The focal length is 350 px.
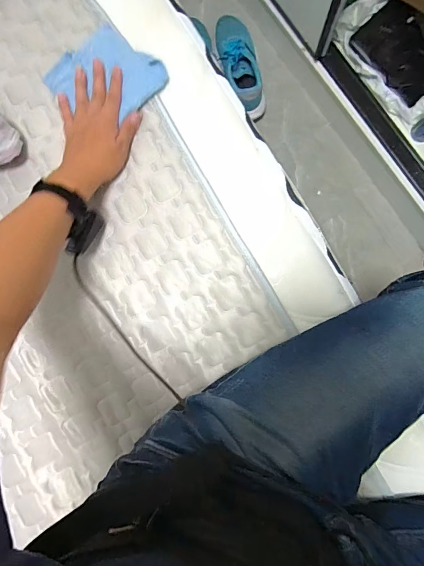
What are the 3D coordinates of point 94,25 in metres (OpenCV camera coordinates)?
(-0.193, -0.421, 0.570)

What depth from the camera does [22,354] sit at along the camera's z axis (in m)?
0.557

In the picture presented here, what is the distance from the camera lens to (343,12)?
849mm

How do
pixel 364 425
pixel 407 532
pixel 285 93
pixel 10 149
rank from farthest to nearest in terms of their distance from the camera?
pixel 285 93
pixel 10 149
pixel 407 532
pixel 364 425

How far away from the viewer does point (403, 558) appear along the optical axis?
1.377 feet

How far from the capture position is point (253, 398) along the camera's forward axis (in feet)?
1.383

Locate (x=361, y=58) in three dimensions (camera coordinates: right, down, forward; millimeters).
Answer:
(381, -570, 888)

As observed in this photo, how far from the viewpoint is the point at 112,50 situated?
1.805 feet

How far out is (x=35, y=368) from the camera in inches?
21.96

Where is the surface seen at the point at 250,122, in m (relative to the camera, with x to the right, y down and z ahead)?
(0.060, -0.252, 0.550)

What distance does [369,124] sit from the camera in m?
0.921

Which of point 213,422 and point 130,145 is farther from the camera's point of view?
point 130,145

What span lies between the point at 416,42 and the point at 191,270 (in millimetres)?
814

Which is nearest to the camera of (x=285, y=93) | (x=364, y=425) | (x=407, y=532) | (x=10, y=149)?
(x=364, y=425)

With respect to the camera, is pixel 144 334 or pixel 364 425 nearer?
pixel 364 425

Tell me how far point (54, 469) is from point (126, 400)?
0.158 meters

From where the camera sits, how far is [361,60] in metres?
0.889

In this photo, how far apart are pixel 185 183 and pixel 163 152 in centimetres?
6.1

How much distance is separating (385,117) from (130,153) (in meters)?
0.699

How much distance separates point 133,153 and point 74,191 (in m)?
0.139

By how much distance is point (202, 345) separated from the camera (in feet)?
1.842

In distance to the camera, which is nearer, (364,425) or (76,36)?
(364,425)

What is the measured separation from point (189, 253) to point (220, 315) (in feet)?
0.362
